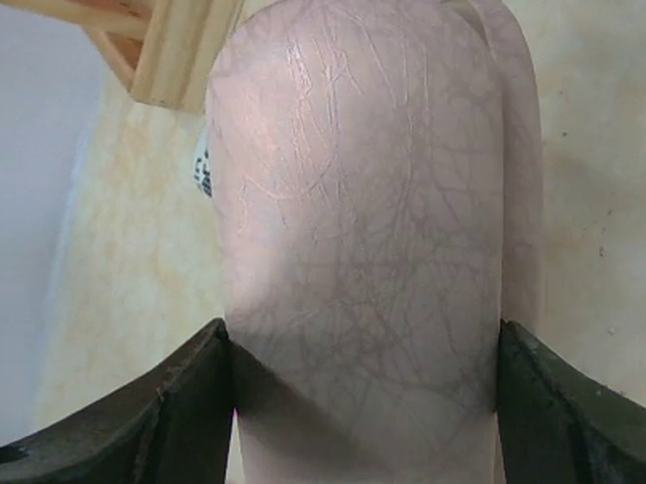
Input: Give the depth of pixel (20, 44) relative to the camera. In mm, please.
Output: 603 millimetres
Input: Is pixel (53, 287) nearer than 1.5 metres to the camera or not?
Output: yes
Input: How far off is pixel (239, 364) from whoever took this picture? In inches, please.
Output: 5.3 inches
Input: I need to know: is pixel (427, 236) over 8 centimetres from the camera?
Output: yes
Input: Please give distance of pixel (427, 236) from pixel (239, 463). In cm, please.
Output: 33.3 centimetres
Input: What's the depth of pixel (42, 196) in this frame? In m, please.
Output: 0.683 metres
